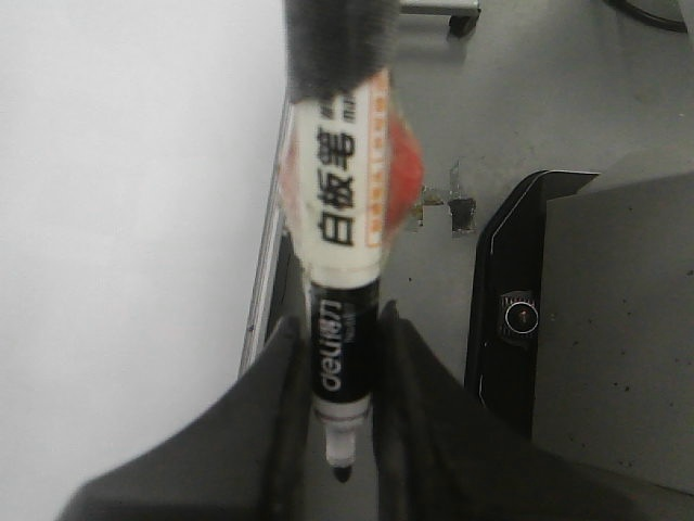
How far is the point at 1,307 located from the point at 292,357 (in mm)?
242

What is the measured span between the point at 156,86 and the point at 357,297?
0.281 m

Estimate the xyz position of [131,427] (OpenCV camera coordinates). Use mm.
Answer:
(-132, 116, 326)

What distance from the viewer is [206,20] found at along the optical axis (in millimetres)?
357

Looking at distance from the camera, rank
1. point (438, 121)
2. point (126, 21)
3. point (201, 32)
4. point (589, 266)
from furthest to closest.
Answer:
1. point (438, 121)
2. point (589, 266)
3. point (201, 32)
4. point (126, 21)

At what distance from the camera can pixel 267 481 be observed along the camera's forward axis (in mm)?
57

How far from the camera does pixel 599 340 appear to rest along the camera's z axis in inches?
24.91

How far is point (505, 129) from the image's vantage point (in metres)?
1.146

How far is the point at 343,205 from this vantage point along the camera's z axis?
0.303ft

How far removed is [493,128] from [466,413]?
3.750 ft

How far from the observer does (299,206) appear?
0.096m

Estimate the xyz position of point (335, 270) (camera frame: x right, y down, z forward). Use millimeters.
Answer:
(-2, 6, 97)

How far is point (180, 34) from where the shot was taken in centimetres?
34.3

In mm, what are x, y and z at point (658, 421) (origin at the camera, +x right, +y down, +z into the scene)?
(296, 176, 511)

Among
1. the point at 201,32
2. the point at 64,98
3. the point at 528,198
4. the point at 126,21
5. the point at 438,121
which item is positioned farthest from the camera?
the point at 438,121

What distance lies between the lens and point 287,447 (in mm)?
71

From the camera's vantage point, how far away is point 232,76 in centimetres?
37.5

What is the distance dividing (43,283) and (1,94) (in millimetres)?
99

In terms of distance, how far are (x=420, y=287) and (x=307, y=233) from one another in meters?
0.968

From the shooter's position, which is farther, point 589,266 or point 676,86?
point 676,86

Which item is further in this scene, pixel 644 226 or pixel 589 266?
pixel 589 266

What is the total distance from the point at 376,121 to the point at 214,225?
296 mm

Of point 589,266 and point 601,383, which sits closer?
point 601,383
